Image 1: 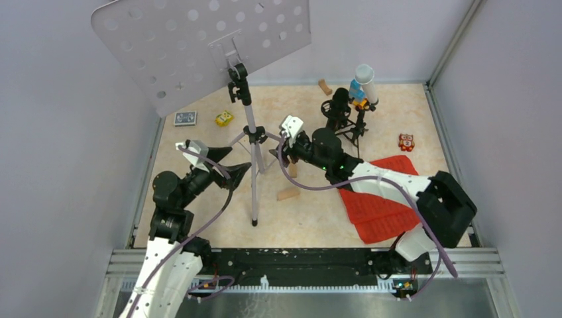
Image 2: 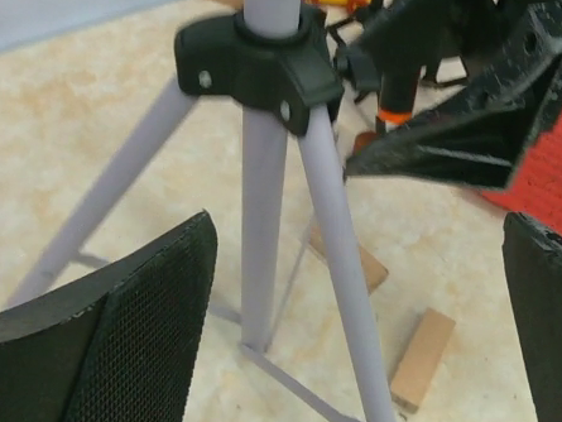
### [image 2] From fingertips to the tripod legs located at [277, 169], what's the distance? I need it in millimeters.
Approx. 87 mm

